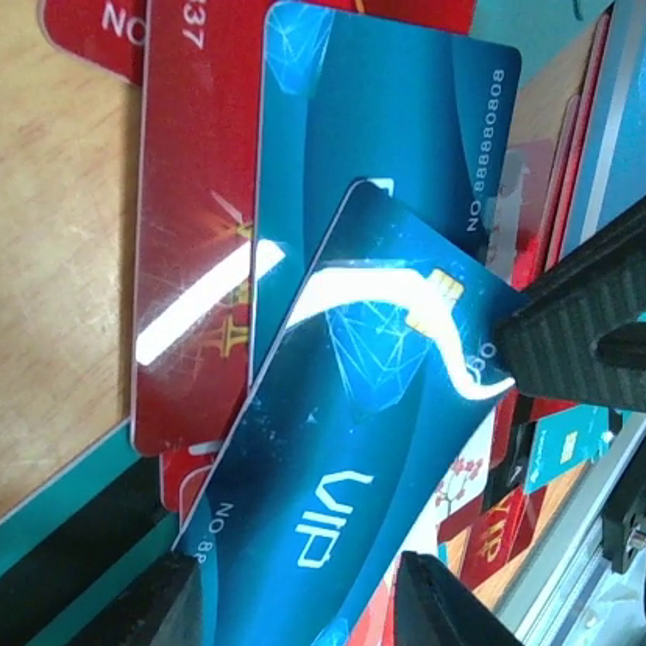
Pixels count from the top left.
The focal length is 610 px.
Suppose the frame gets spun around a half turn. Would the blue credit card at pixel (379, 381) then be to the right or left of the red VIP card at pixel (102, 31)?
left
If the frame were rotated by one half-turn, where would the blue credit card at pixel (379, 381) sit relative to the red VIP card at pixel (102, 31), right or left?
left
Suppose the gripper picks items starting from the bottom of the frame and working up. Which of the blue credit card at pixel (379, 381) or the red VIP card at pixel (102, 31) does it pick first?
the blue credit card
